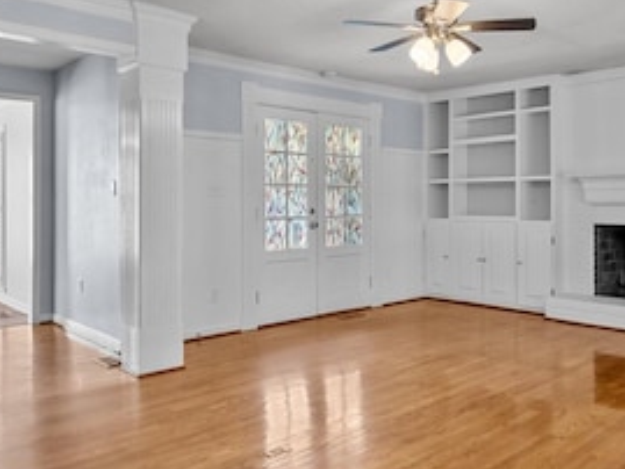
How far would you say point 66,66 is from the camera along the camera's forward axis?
620cm

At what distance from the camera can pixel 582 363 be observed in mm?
4502

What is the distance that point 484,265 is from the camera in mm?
7084

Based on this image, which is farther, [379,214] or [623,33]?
[379,214]

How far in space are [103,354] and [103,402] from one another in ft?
4.27

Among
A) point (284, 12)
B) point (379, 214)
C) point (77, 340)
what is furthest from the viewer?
point (379, 214)

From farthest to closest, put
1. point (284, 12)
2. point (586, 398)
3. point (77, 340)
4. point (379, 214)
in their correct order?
point (379, 214)
point (77, 340)
point (284, 12)
point (586, 398)

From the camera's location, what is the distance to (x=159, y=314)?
4657mm

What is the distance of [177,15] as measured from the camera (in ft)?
14.8

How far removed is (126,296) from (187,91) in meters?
1.92

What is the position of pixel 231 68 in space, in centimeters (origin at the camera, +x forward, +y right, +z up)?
(589, -71, 152)

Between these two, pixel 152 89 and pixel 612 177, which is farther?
pixel 612 177

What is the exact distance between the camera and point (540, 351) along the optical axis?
16.0ft

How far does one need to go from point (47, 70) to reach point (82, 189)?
4.56 feet

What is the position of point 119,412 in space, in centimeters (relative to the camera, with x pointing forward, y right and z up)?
(381, -106, -99)

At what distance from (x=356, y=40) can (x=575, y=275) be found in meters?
3.29

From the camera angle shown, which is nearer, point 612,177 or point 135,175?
point 135,175

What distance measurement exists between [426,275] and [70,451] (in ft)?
17.0

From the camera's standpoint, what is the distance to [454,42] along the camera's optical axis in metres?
3.74

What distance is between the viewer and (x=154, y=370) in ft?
15.1

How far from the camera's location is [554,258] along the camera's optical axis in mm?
6385

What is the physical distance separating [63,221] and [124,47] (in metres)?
2.47

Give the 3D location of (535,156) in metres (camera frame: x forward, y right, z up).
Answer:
(6.81, 2.45, 0.86)
